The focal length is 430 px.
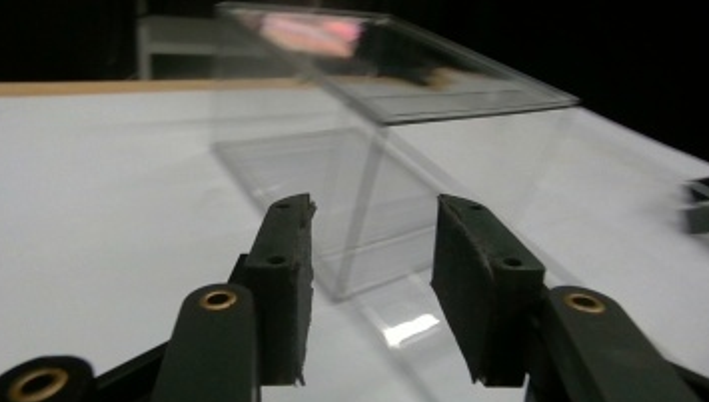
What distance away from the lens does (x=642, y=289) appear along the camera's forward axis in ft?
1.053

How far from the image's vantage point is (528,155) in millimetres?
281

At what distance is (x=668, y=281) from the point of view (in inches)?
13.25

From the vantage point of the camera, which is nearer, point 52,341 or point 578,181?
point 52,341

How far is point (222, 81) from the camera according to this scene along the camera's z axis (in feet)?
1.028

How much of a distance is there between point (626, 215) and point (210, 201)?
1.230ft

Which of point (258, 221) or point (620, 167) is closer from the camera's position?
point (258, 221)

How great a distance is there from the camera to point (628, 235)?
1.266 ft

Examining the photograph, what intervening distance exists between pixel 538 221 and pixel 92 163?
1.150 ft

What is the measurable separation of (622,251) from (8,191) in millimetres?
444

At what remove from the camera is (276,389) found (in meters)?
0.190

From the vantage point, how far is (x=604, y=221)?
398mm

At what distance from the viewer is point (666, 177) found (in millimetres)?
530

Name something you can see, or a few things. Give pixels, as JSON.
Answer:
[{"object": "clear box", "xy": [452, 147]}]

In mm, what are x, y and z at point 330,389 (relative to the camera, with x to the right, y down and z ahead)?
(-11, 86, 196)

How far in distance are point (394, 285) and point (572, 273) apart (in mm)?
143

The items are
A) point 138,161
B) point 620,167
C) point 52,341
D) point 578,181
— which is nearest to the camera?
point 52,341

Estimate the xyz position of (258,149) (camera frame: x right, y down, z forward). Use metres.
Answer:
(-0.064, -0.035, 0.286)
